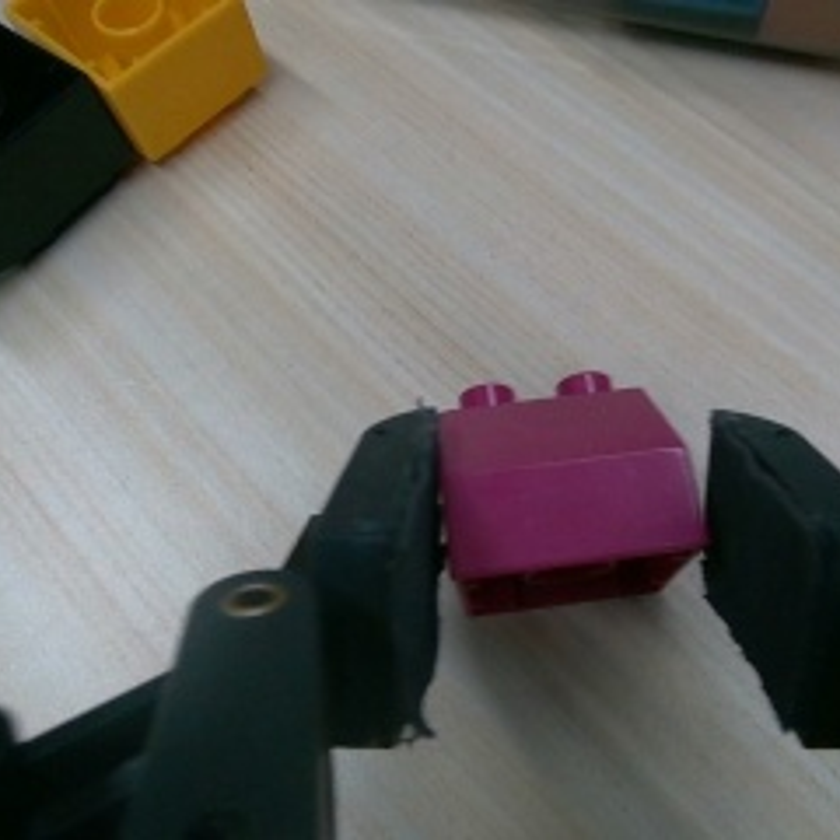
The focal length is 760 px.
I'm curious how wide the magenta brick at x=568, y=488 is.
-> 2.8 cm
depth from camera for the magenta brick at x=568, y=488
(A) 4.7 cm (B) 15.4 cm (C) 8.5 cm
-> C
